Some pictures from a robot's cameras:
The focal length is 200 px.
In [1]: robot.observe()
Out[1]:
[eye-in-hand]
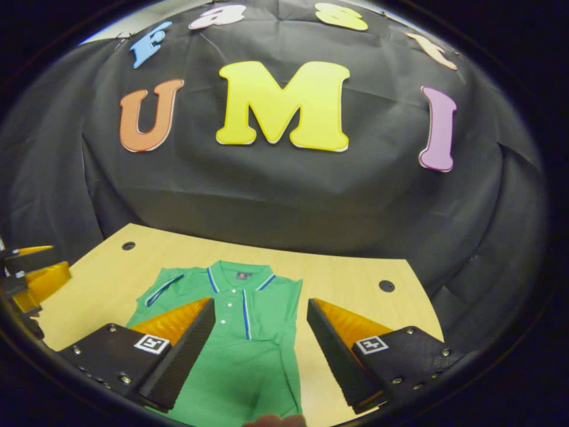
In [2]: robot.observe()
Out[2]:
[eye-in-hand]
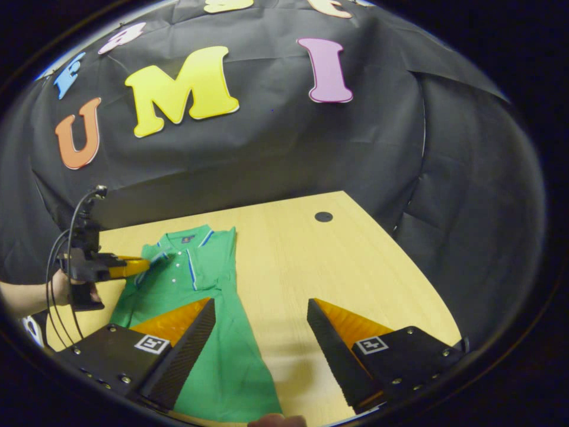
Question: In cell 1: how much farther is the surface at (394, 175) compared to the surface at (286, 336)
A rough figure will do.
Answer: The depth of the surface at (394, 175) exceeds that of the surface at (286, 336) by 14 centimeters.

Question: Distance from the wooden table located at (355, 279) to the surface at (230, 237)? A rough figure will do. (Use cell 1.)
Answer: The direct distance between the surface at (230, 237) and the wooden table located at (355, 279) works out to 42 centimeters.

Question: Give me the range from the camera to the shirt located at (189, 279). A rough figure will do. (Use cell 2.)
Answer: Along the camera's viewing axis, the shirt located at (189, 279) is 36 centimeters out.

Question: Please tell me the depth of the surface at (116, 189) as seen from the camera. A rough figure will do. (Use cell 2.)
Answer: The range from the camera to the surface at (116, 189) is 48 centimeters.

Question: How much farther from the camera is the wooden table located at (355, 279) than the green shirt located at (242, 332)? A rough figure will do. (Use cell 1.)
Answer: The additional distance from the camera to the wooden table located at (355, 279), beyond the green shirt located at (242, 332), is 18 centimeters.

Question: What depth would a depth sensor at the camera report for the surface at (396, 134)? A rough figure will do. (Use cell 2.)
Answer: The depth of the surface at (396, 134) is 55 centimeters.

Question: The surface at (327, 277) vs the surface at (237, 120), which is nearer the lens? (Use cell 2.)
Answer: Between the surface at (327, 277) and the surface at (237, 120), the one that comes first in depth is the surface at (327, 277).

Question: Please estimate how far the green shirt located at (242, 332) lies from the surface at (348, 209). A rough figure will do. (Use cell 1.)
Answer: distance from the green shirt located at (242, 332) to the surface at (348, 209) is roughly 43 centimeters

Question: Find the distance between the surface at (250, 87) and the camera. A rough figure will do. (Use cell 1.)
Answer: Along the camera's viewing axis, the surface at (250, 87) is 39 centimeters out.

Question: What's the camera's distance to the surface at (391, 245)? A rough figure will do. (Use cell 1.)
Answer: The z-distance from the camera to the surface at (391, 245) is 55 centimeters.

